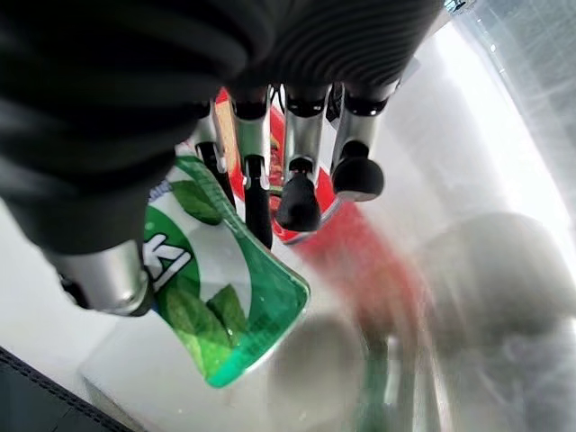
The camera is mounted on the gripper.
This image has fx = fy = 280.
Operator: What depth would a depth sensor at the camera report for the point at [132, 233]?
A. 6.6 cm
B. 15.4 cm
C. 10.1 cm
Robot: A
Operator: How far from the camera would you say the point at [174, 271] is?
A. 10.3 cm
B. 2.8 cm
C. 5.3 cm
Robot: A
Operator: Please report the distance between the lens and the point at [215, 202].
A. 15.2 cm
B. 7.4 cm
C. 10.6 cm
Robot: C
